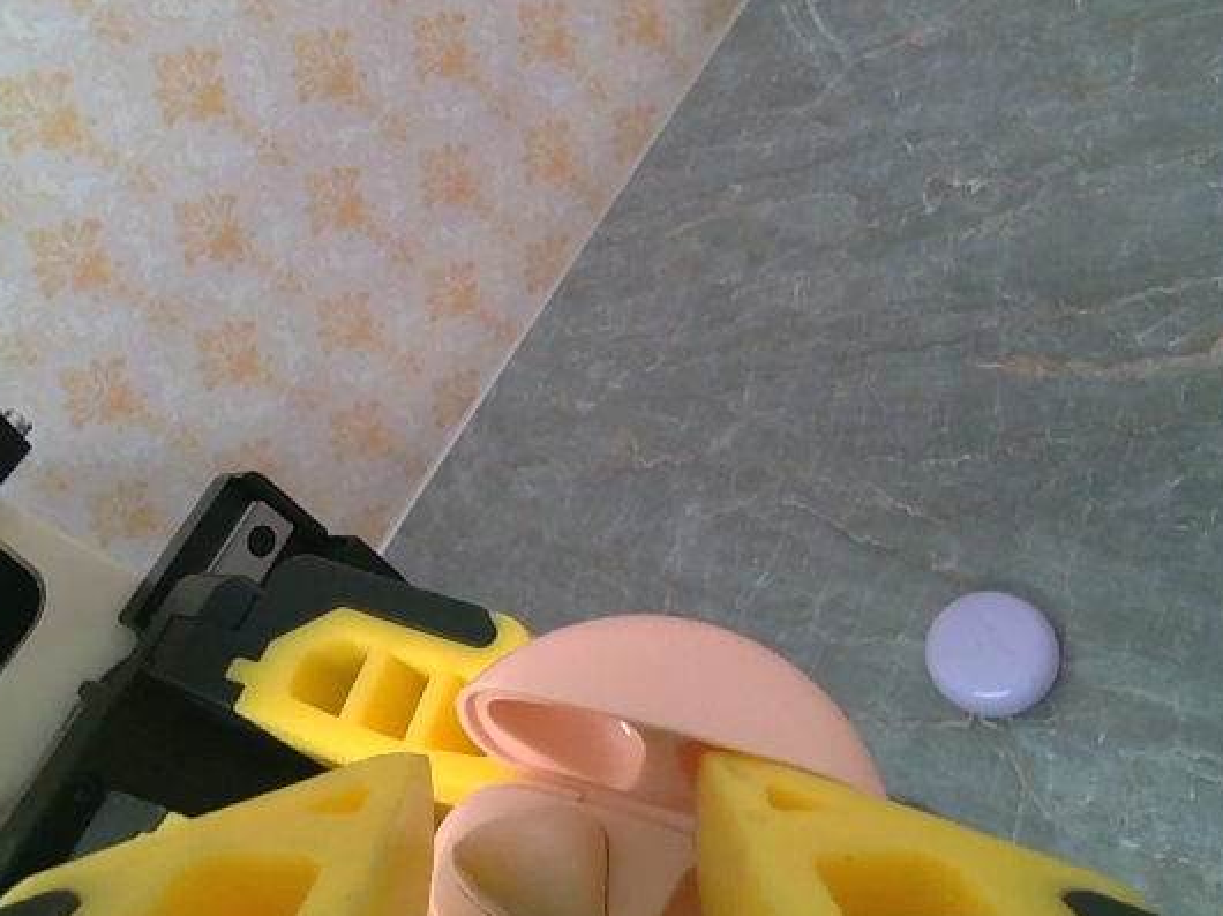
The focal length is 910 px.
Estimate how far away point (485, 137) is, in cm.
73.7
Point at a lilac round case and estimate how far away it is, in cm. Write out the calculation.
Pixel: (991, 651)
Opposite edges: (992, 591), (992, 718)
Apparent span = 718 - 591 = 127 px
Real span: about 4.9 cm
Depth = focal length * real span / apparent span = 910 * 4.9 / 127 = 35.1 cm
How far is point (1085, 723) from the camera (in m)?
0.332
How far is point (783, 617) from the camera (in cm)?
44.0
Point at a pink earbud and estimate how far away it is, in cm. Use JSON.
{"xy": [536, 880], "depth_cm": 9.5}
